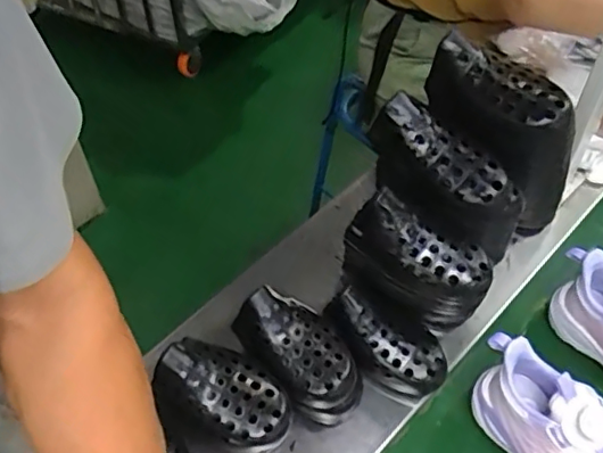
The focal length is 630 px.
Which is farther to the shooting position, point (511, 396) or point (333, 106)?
point (333, 106)

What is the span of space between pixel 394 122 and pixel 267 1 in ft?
4.94

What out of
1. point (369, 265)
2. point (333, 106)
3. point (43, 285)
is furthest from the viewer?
point (333, 106)

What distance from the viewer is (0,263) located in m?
0.32

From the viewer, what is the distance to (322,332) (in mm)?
582

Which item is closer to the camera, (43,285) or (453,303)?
(43,285)

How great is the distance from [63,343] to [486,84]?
1.496ft

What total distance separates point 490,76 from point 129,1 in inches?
71.15

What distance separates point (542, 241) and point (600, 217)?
96 millimetres

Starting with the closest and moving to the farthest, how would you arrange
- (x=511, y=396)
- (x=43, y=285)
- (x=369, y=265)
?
(x=43, y=285), (x=511, y=396), (x=369, y=265)

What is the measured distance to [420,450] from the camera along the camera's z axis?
0.61 meters

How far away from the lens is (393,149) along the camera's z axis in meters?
0.63

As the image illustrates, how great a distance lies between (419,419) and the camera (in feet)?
2.05

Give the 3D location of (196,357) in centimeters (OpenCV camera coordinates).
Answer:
(-8.9, 11.2, 53.5)

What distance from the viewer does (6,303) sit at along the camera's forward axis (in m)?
0.36

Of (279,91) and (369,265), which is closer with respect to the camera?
(369,265)

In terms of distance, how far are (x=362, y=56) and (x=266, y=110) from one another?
41.52 inches

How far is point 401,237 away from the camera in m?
0.59

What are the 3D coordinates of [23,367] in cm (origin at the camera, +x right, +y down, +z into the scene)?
(-16.3, 8.2, 36.8)

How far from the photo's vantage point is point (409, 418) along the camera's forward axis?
617mm

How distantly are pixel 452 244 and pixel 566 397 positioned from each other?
164mm

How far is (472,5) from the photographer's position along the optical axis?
103.5 cm

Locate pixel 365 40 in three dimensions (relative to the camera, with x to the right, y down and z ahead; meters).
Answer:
(0.126, -0.365, 1.237)
